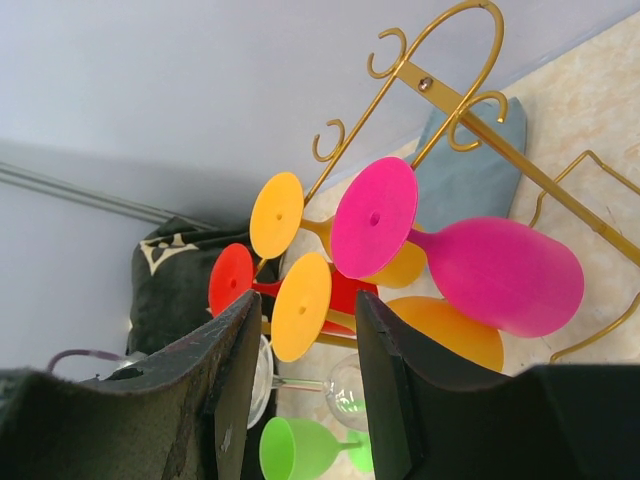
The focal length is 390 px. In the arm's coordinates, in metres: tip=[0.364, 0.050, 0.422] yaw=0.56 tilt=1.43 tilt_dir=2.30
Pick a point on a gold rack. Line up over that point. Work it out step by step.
Gold rack: at (436, 92)
Where the gripper would land: (627, 387)
Gap right in the picture ≈ 0.030 m (measured parallel to the ground, though from here the point appears left of the landing spot)
Gap up in the picture ≈ 0.136 m
Picture right, in the arm's axes = (cos(yaw), sin(yaw)) = (cos(0.56), sin(0.56)) = (0.847, 0.531)
Picture up, in the arm's axes = (-sin(yaw), cos(yaw)) = (-0.531, 0.847)
Move = gap right × picture right + gap up × picture up = 0.030 × (0.847, 0.531) + 0.136 × (-0.531, 0.847) = (-0.047, 0.131) m
New position = tip + move = (0.364, 0.050) + (-0.047, 0.131) = (0.317, 0.181) m
Length of the move = √((-0.047)² + 0.131²) = 0.139 m
Lined up already (within 0.02 m)? 0.139 ≥ 0.02, so no
